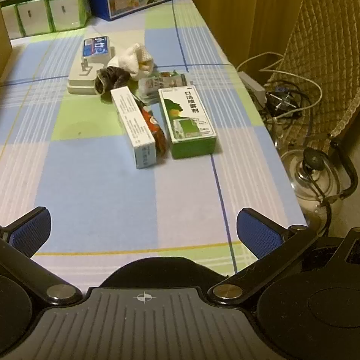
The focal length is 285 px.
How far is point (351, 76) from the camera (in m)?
0.593
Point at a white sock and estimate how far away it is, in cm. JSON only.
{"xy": [137, 59], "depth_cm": 46.6}
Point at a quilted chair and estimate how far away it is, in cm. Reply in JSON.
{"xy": [346, 49], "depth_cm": 60.3}
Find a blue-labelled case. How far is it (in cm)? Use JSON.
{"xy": [97, 48], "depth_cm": 52.2}
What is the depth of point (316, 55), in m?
0.746
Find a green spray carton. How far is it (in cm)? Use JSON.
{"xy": [186, 118], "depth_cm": 36.5}
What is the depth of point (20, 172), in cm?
35.7
